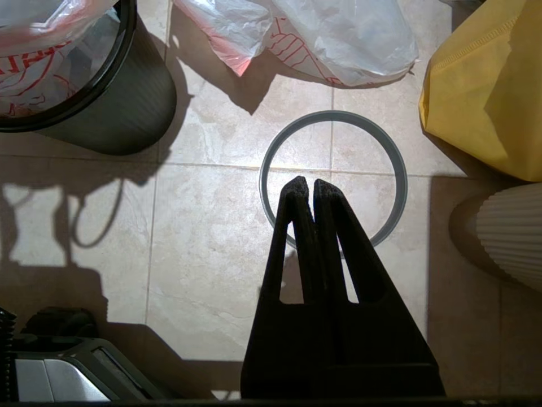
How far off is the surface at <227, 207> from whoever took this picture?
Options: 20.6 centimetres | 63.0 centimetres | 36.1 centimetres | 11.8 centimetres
63.0 centimetres
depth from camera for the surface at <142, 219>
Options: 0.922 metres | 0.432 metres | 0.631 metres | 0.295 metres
0.631 metres
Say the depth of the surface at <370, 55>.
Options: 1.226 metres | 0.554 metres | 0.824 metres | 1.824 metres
0.554 metres
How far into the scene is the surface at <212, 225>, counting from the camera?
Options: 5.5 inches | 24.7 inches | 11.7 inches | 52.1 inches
24.7 inches
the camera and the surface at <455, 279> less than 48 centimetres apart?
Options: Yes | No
No
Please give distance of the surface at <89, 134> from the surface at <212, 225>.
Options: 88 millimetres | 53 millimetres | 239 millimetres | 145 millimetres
239 millimetres
